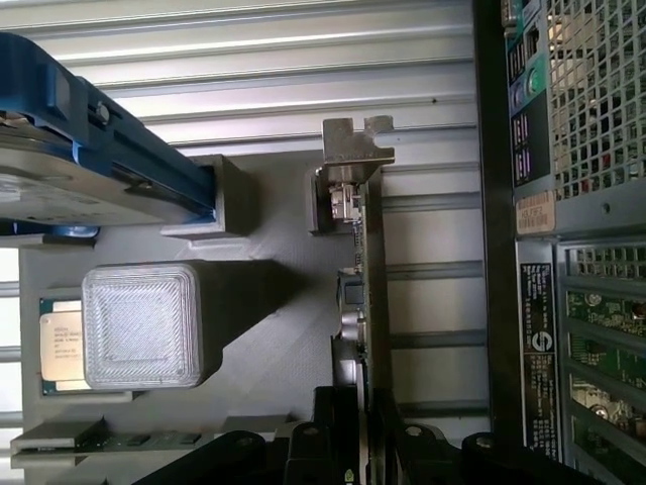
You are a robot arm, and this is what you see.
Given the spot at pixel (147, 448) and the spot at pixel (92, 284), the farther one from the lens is the spot at pixel (147, 448).
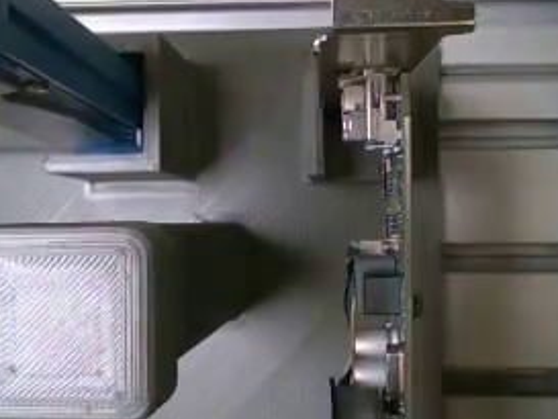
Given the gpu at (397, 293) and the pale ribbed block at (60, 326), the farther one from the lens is the gpu.
